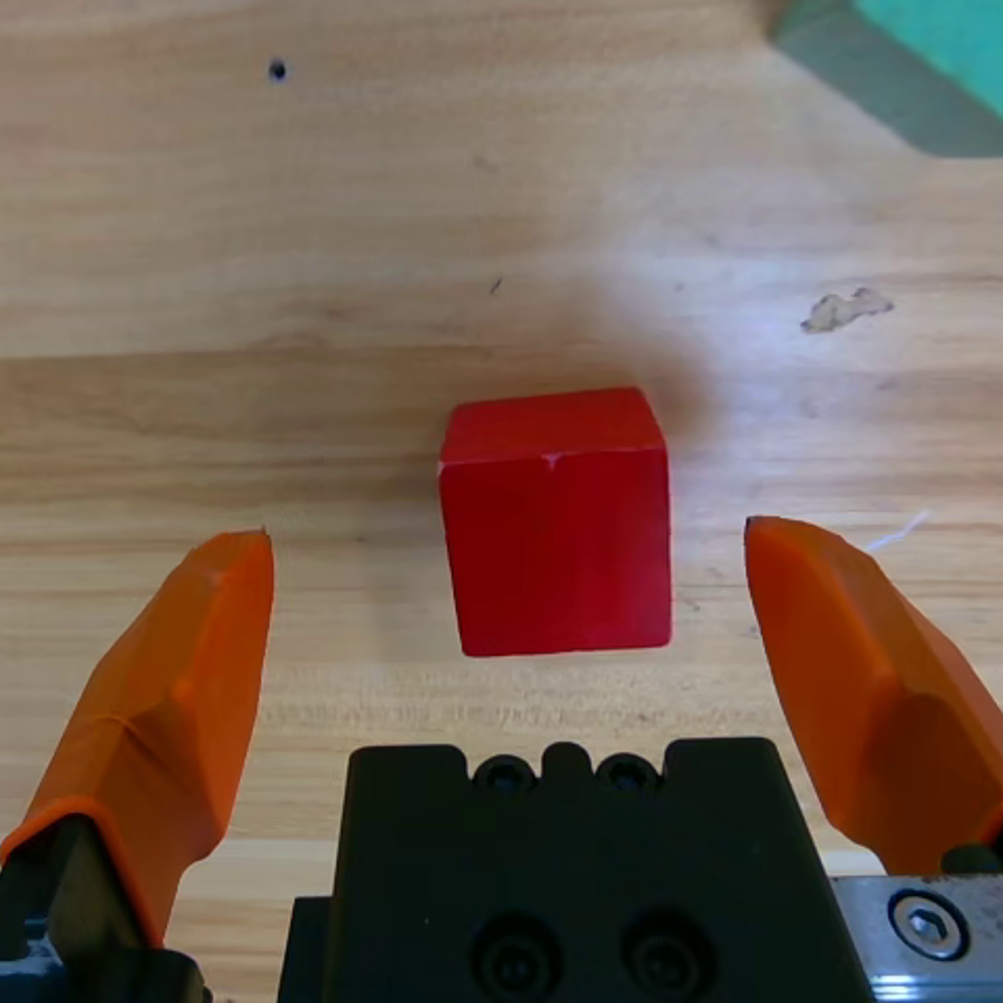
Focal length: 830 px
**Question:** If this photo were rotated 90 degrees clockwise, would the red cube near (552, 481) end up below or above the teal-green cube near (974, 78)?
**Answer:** Above

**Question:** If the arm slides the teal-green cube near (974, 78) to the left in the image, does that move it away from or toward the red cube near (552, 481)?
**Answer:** Toward

